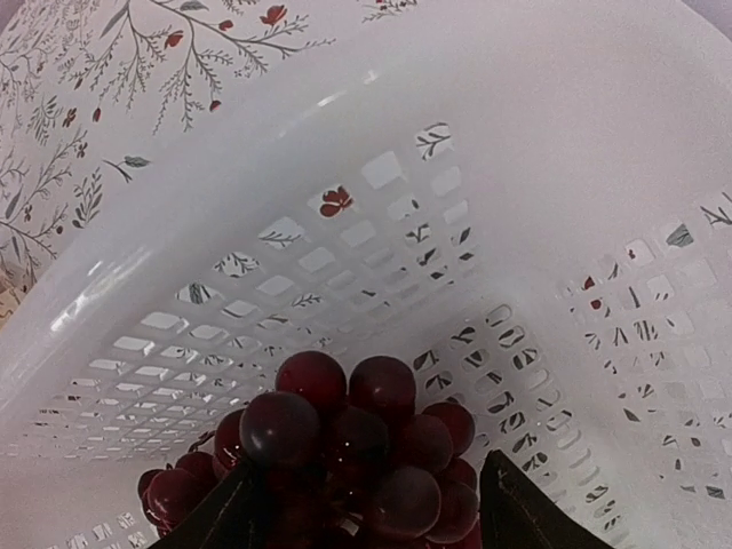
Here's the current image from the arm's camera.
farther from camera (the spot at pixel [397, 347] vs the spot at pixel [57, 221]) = the spot at pixel [57, 221]
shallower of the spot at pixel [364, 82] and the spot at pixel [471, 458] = the spot at pixel [364, 82]
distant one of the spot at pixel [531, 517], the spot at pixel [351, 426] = the spot at pixel [351, 426]
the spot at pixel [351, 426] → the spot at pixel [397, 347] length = 2.6in
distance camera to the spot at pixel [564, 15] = 1.9in
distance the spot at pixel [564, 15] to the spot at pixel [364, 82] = 1.4in
